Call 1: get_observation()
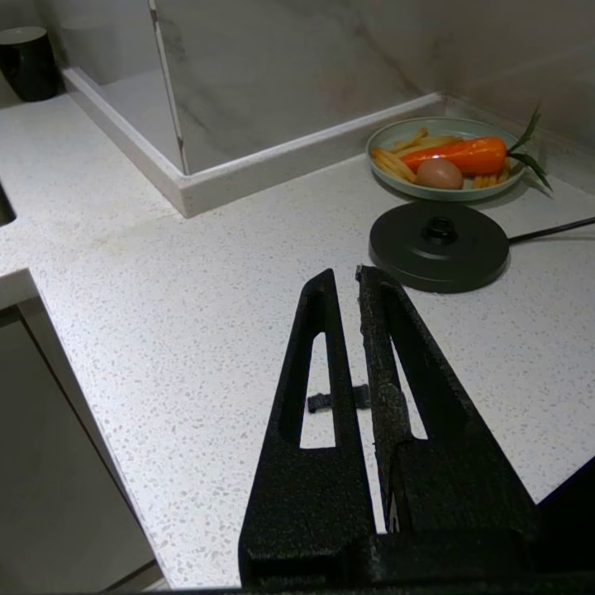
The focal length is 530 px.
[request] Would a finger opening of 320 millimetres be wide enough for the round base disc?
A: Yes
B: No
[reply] A
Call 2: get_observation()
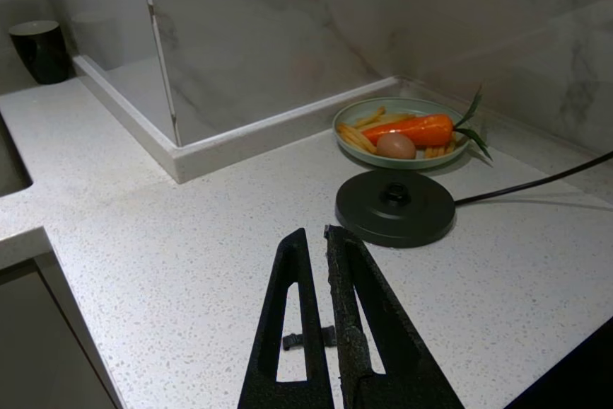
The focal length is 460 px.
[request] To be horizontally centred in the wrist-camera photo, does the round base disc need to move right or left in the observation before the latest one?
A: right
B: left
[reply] B
